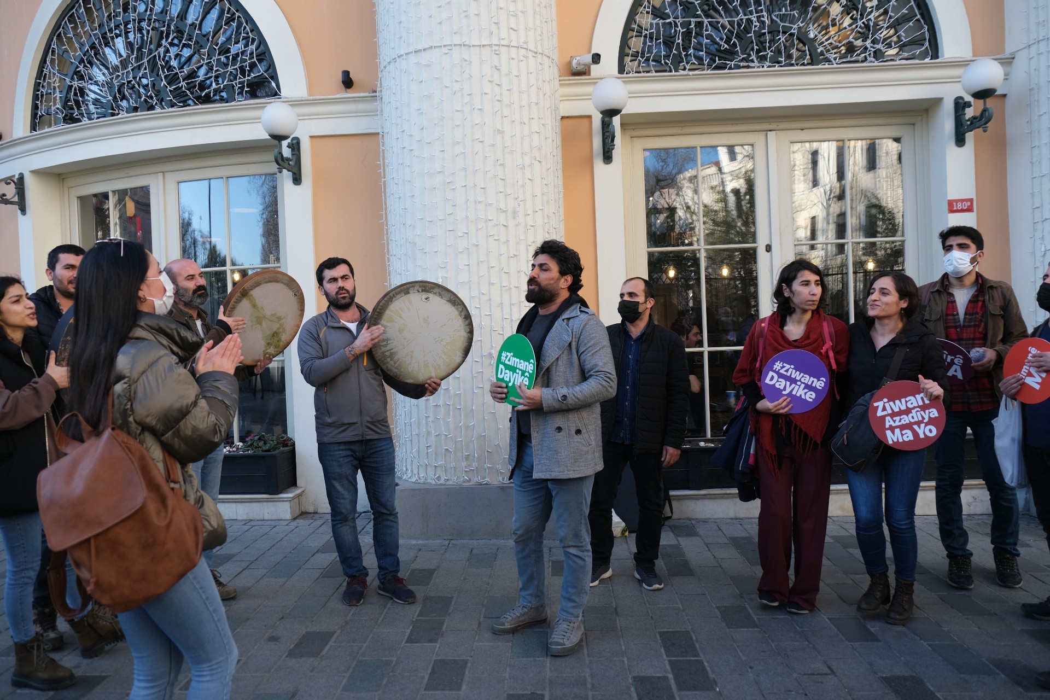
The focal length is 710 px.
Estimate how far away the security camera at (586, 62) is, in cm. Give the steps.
Edges: (570, 66), (600, 61)
Actual span ≈ 24.0 cm
Span in pixels = √((600 - 570)² + (66 - 61)²) = 30 px
Depth = focal length · actual span / span in pixels = 710 · 24.0 / 30 = 568.0 cm
